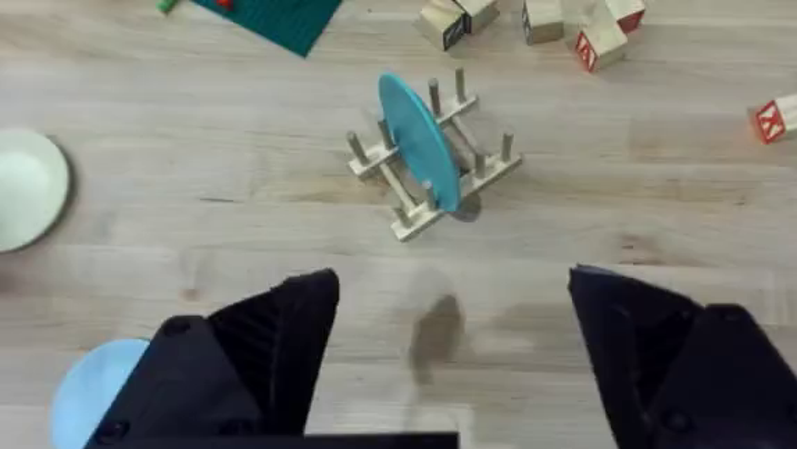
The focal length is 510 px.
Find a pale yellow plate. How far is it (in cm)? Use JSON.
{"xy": [35, 174], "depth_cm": 46.4}
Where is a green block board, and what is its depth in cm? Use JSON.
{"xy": [288, 21], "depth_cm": 48.7}
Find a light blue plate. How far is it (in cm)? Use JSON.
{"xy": [97, 376], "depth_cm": 42.1}
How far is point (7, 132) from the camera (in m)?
0.473
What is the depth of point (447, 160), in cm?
33.9
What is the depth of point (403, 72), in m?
0.474
